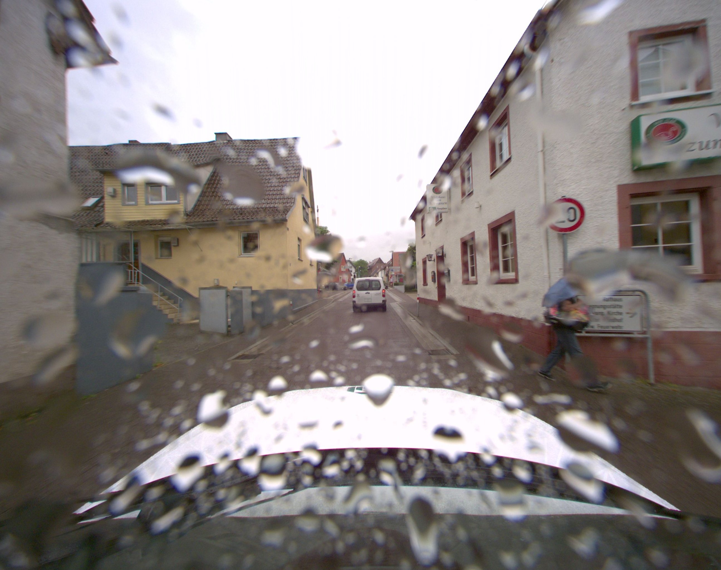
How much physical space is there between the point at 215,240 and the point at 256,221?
7.42ft

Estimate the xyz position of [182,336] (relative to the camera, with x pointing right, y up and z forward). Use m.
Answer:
(-6.16, -1.76, 9.08)

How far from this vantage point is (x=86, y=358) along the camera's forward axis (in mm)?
3824

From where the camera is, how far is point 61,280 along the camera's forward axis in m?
3.55

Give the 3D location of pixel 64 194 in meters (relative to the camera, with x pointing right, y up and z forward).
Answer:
(-4.05, 1.19, 3.64)

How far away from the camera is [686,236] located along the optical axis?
4.38 meters

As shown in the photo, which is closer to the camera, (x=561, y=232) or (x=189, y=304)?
(x=561, y=232)

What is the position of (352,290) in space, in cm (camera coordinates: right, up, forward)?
(-64, -33, 1337)

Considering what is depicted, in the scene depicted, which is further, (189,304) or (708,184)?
(189,304)

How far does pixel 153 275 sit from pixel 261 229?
215 inches

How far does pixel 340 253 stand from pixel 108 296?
5837 cm

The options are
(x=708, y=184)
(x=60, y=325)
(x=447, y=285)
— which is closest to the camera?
(x=60, y=325)

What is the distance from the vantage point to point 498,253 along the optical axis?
7.11 meters

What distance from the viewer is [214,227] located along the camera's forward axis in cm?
1263

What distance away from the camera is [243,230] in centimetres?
1266

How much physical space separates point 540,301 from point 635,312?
156cm

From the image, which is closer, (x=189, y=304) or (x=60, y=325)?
(x=60, y=325)

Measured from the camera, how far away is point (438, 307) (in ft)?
42.4

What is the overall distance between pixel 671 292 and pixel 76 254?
889 centimetres

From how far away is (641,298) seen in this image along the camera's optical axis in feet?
14.1

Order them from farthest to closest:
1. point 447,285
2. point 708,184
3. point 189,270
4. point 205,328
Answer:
point 189,270, point 447,285, point 205,328, point 708,184

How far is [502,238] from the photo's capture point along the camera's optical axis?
23.6ft

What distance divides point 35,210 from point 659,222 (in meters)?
9.02
